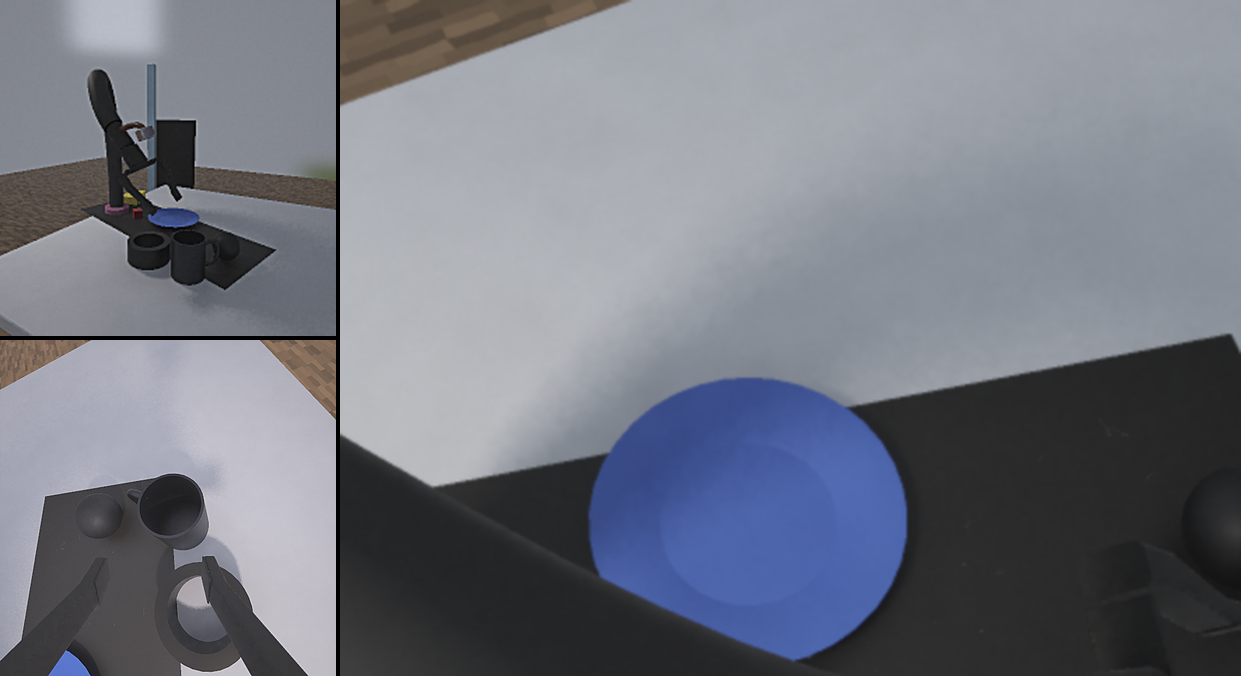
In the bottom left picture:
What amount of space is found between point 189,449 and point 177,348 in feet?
0.84

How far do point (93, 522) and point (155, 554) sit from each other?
0.10m

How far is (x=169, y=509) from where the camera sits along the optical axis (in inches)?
12.53

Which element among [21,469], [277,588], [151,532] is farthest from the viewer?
[21,469]

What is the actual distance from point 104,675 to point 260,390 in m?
0.49

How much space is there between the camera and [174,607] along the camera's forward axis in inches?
10.48

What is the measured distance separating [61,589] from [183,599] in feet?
0.62

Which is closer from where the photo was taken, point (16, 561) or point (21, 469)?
point (16, 561)

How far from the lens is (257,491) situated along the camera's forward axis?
0.30m

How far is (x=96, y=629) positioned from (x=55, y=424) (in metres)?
0.41

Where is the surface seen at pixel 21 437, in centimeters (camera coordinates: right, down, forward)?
(-33.1, -15.9, 46.8)

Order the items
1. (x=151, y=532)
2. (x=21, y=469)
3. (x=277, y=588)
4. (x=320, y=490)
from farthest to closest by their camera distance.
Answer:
(x=21, y=469)
(x=320, y=490)
(x=277, y=588)
(x=151, y=532)

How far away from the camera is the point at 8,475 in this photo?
17.20 inches

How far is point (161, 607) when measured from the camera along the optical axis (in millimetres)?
234

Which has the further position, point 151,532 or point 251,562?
point 251,562

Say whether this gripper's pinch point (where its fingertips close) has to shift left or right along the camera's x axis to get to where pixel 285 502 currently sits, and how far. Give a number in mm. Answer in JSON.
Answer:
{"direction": "right", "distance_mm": 173}

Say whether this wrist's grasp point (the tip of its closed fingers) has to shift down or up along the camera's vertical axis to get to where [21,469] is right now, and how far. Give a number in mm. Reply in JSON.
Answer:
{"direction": "up", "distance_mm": 125}

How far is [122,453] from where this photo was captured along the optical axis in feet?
1.26

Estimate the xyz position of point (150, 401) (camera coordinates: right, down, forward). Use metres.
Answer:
(-0.034, -0.209, 0.409)

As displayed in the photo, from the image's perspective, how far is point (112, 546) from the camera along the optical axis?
0.33 meters

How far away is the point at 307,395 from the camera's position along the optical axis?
0.33 m

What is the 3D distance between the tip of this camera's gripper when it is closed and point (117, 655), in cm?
19.6

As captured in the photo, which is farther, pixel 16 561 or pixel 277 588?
pixel 16 561

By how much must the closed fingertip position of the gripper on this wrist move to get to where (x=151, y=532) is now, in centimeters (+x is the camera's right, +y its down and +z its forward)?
(-0.8, -1.9, 6.5)

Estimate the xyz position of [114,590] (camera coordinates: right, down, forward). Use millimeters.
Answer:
(-77, 120, 301)

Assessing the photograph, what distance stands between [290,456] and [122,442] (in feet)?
0.93

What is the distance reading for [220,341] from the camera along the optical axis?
0.42 metres
